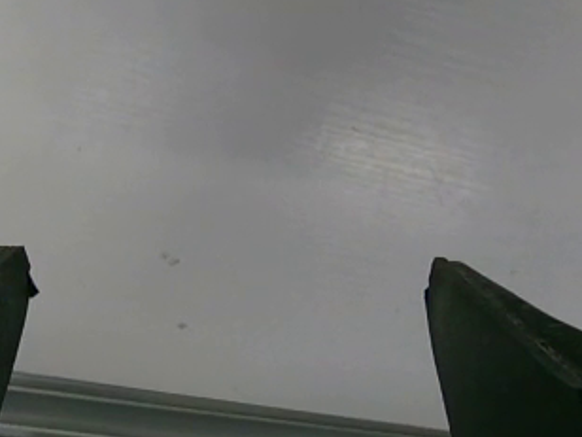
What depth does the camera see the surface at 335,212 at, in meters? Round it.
In this image, the depth of the surface at 335,212 is roughly 0.33 meters.
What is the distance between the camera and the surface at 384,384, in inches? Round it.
In this image, the depth of the surface at 384,384 is roughly 16 inches.
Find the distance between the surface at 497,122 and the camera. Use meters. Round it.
Seen from the camera, the surface at 497,122 lies at a depth of 0.32 meters.
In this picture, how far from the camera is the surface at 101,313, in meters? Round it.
The z-distance from the camera to the surface at 101,313 is 0.35 meters.
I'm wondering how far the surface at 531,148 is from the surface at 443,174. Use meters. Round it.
From the surface at 443,174 to the surface at 531,148 it is 0.04 meters.
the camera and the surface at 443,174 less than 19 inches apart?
Yes
